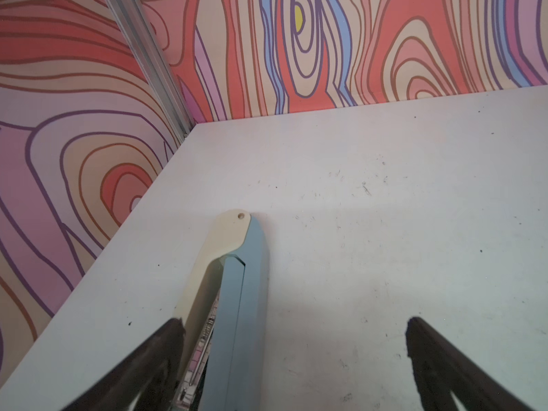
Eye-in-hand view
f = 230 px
Q: Is it the case that the point at <309, 140> is closer to the camera than the point at <371, 239>? (yes/no)
A: no
Q: Find the distance between the point at <323, 310> and the camera.
A: Depth: 7.2 inches.
Q: Range to the point at <314, 223>?
A: I'd say 9.5 inches.
Q: How far does the point at <201, 136> lie from the point of view of this shot?
A: Depth: 17.0 inches.
